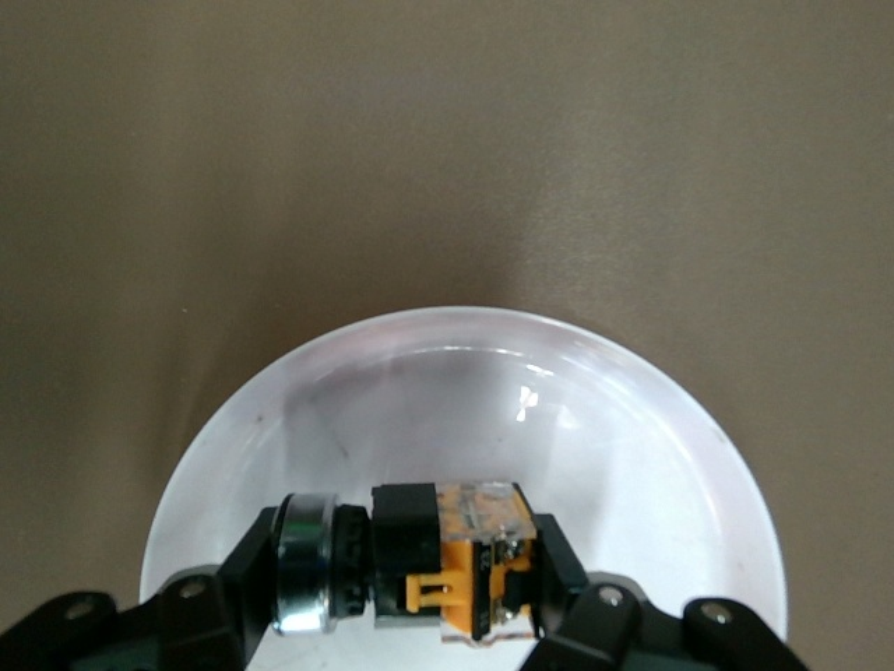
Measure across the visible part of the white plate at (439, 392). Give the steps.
Actual span ~ 15.9 cm
Edge pixels: (189, 446), (752, 478)
Apparent span = sqrt((752 - 189)**2 + (478 - 446)**2) = 564 px
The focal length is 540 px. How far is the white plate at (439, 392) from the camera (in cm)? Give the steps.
Depth = focal length * actual span / apparent span = 540 * 15.9 / 564 = 15.2 cm
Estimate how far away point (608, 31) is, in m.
0.15
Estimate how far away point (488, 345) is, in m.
0.15
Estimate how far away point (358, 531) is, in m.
0.14
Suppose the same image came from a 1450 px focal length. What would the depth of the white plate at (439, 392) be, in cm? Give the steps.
Depth = focal length * actual span / apparent span = 1450 * 15.9 / 564 = 40.9 cm
